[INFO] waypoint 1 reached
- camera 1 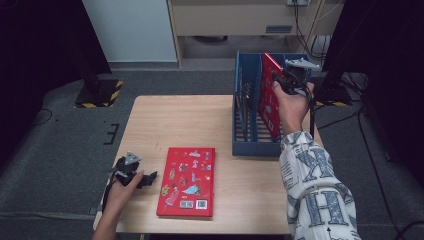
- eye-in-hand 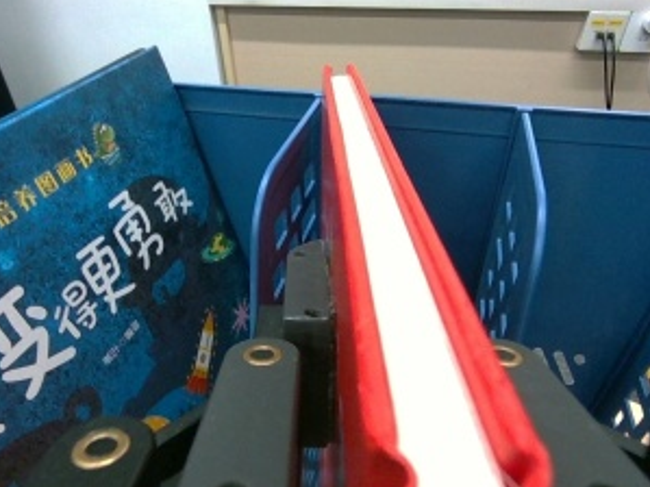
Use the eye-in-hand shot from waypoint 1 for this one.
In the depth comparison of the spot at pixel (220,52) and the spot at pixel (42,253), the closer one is the spot at pixel (42,253).
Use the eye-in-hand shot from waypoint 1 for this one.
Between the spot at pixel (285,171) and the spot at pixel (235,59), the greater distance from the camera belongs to the spot at pixel (235,59).
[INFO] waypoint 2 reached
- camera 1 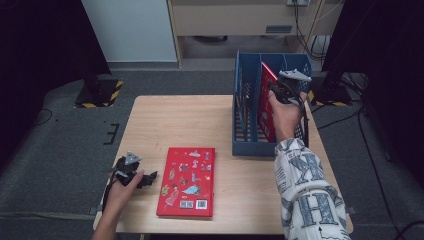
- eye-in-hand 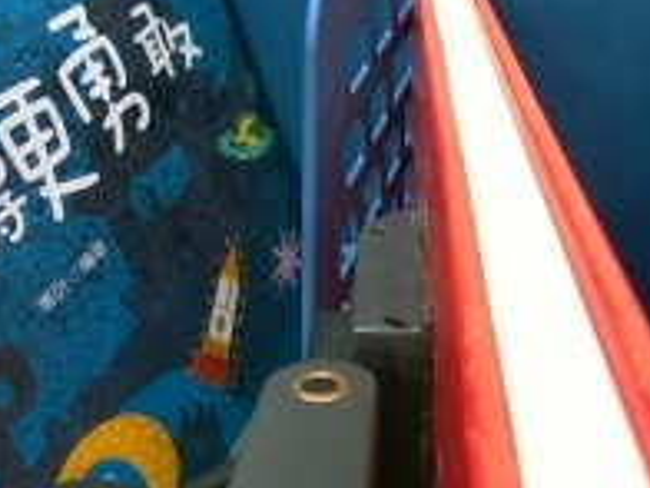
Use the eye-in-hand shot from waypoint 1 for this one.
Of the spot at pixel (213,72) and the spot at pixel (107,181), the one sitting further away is the spot at pixel (213,72).
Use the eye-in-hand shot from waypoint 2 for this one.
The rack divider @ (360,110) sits 0.15 m from the camera.
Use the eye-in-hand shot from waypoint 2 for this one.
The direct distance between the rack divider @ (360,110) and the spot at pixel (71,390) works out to 0.09 m.
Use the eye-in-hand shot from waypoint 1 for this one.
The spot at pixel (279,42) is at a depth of 1.28 m.
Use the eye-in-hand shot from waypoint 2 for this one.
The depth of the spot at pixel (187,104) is 0.20 m.
